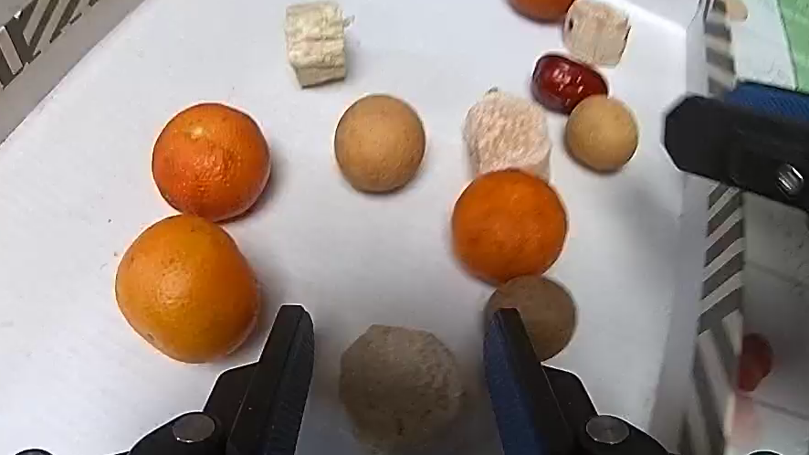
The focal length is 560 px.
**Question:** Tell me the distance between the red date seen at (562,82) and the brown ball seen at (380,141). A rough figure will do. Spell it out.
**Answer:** seven centimetres

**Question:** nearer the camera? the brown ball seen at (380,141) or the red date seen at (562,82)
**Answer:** the brown ball

